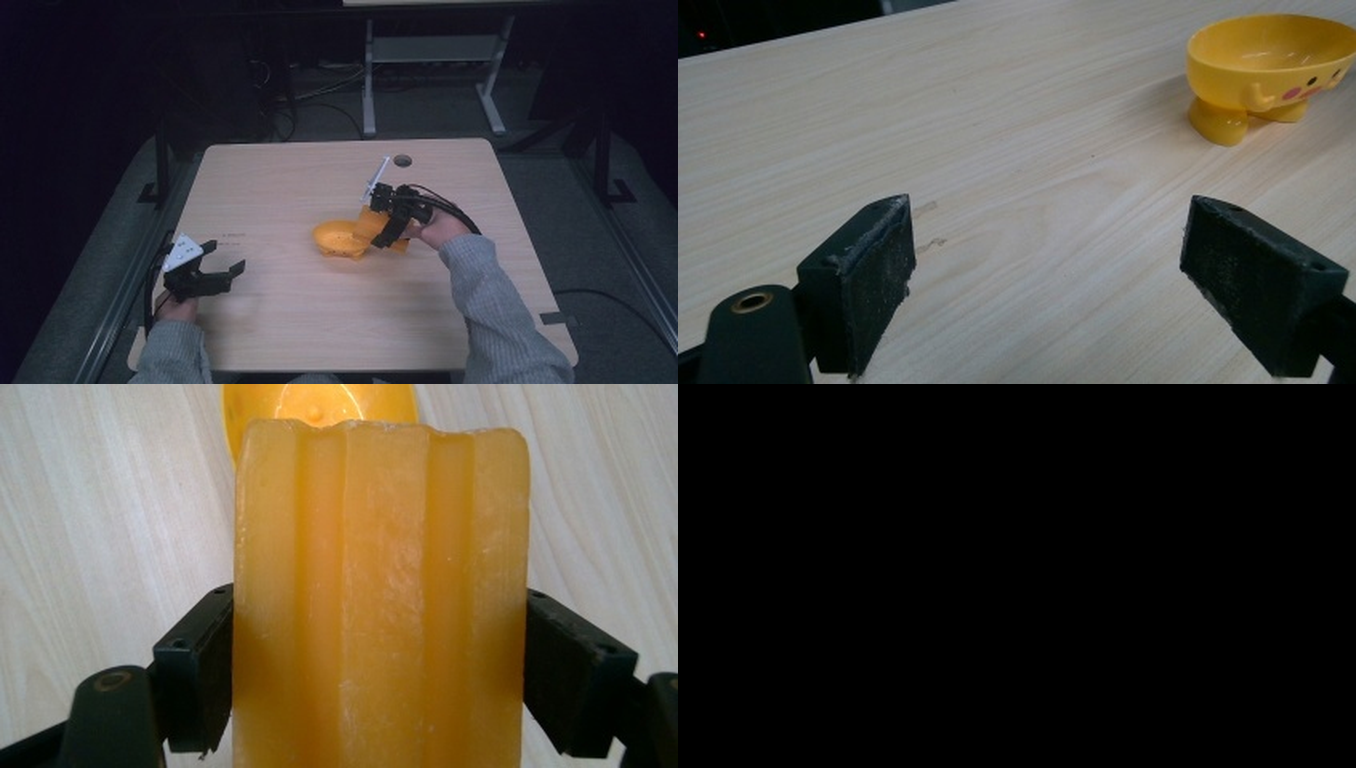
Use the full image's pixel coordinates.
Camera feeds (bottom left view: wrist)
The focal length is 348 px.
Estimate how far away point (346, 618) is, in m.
0.08
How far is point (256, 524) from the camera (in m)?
0.08
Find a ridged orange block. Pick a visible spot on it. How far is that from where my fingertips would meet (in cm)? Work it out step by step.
Where the fingertips would meet: at (365, 602), depth ≈ 11.2 cm
Ridged orange block: at (382, 601), depth ≈ 7.7 cm
Ahead = object depth - fingertip depth = 7.7 - 11.2 = -3.5 cm
Right of the fingertips ≈ 0.1 cm
Down from the fingertips ≈ -0.3 cm
Distance = sqrt(ahead^2 + right^2 + down^2) = sqrt((-3.5)^2 + 0.1^2 + (-0.3)^2) = 3.5 cm
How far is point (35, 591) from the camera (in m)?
0.18
